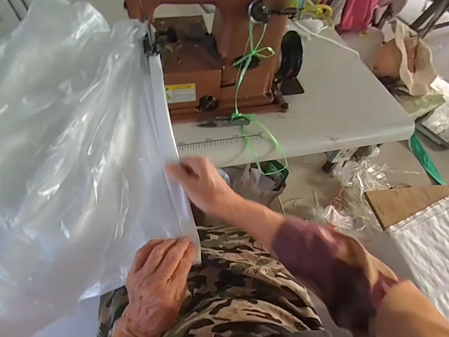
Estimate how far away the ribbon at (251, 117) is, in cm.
44.8
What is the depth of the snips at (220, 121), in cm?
47.6
